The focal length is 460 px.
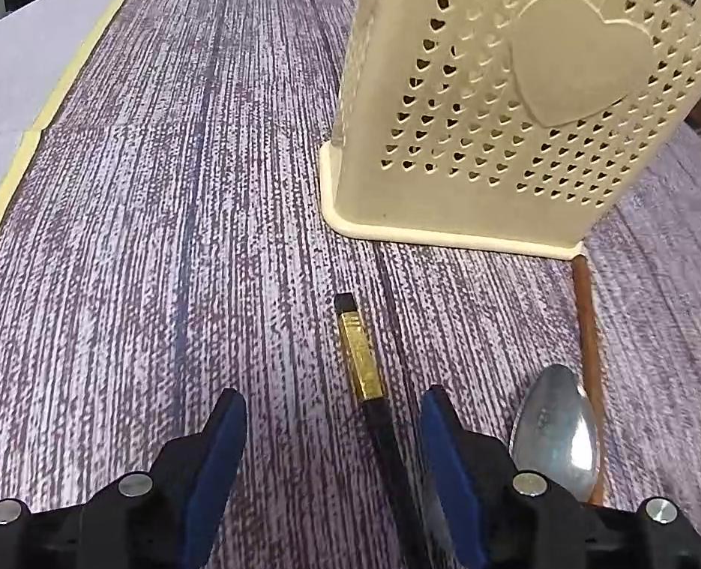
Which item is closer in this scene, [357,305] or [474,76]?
[474,76]

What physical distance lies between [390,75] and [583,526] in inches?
4.99

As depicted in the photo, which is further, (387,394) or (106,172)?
(106,172)

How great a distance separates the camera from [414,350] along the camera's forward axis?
16.2 cm

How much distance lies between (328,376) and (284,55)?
21.4 centimetres

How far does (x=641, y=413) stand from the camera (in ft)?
0.544

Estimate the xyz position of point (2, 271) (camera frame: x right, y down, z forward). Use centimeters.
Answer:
(-13.4, -0.5, 14.1)

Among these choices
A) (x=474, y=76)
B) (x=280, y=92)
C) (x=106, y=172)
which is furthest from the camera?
(x=280, y=92)

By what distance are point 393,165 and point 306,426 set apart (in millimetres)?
95

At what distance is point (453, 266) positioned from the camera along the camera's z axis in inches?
7.49

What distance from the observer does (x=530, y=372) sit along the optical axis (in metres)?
0.167

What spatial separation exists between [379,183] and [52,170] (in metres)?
0.148

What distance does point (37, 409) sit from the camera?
0.117 meters

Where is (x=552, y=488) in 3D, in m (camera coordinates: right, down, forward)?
(0.038, 0.038, 0.074)

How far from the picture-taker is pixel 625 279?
21.4 centimetres

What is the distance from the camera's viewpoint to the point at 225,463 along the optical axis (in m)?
0.093

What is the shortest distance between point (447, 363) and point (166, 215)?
12.3cm

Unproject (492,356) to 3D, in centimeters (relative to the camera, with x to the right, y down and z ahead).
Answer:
(5.4, 2.7, 16.8)

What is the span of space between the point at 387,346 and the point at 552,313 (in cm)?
8.1

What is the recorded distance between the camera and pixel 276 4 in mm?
323

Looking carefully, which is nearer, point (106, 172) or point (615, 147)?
point (615, 147)

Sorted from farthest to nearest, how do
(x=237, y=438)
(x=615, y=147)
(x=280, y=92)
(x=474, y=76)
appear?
(x=280, y=92) > (x=615, y=147) > (x=474, y=76) > (x=237, y=438)

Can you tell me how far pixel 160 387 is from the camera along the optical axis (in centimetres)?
13.4
